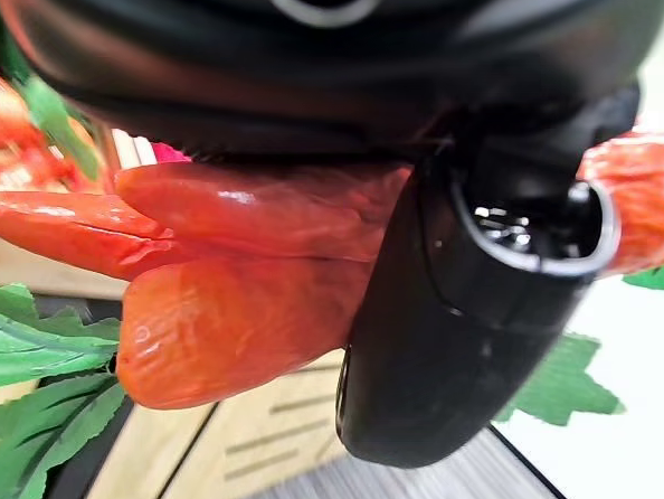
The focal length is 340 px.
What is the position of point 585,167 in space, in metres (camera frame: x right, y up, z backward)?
(0.052, 0.017, -0.069)

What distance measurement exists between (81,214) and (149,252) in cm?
2.1

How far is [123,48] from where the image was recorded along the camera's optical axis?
1.81 inches

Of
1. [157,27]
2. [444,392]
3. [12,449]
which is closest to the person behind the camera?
[157,27]

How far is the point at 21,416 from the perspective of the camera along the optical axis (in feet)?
0.301

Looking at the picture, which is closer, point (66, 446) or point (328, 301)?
point (328, 301)

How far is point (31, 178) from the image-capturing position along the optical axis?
261 millimetres

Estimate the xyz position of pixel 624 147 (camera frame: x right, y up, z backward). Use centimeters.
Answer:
(6.2, 2.1, -7.0)

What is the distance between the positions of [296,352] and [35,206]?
76 millimetres

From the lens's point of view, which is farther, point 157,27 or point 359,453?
point 359,453

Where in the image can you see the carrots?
[235, 278]

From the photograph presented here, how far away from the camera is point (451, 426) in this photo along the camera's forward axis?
0.226ft

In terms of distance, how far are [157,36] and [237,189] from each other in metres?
0.029

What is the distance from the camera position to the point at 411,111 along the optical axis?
5.2 cm

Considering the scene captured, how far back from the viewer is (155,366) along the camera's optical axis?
2.71 inches

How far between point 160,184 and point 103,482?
20.78 inches

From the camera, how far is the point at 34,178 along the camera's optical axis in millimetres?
263

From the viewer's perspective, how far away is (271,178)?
0.070m
